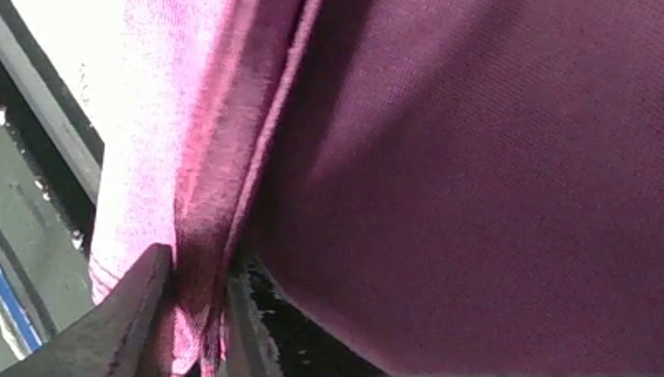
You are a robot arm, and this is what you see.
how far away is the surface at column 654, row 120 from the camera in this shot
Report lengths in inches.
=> Approx. 3.8 inches.
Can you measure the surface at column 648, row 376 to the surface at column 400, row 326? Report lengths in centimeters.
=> Approx. 3.9 centimeters.
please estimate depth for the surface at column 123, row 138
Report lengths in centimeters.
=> Approx. 14.6 centimeters.
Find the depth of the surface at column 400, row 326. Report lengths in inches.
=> Approx. 5.2 inches.
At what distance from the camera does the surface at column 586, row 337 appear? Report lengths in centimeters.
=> Approx. 11.1 centimeters.
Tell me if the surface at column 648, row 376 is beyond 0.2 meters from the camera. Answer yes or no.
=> No.
